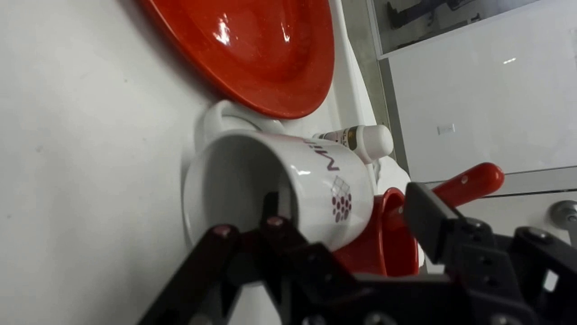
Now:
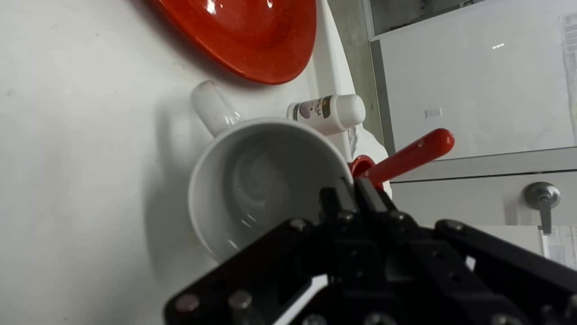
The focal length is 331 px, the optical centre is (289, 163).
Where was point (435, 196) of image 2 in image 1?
hidden
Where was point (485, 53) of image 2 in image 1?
[496, 68]
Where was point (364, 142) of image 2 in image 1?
[388, 170]
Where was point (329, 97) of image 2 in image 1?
[354, 129]
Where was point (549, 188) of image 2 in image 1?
[575, 206]
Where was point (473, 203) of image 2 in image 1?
[495, 224]
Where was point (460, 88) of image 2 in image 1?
[472, 103]
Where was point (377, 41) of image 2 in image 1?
[385, 59]
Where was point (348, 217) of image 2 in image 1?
on the gripper
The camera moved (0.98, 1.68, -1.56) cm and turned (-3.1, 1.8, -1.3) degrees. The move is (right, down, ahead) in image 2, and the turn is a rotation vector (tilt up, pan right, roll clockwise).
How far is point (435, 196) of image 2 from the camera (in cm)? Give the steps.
Match in image 1: hidden, so can't triangulate
Depth: about 124.9 cm
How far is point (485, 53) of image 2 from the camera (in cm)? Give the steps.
Match in image 1: (496, 68)
Lens distortion: small
Without the rotation = (496, 68) rotated by (3.1, -1.8, 1.3) degrees = (487, 55)
Shift in x = 487 - 485 = 2 px, too small to triangulate
Depth: about 261.6 cm
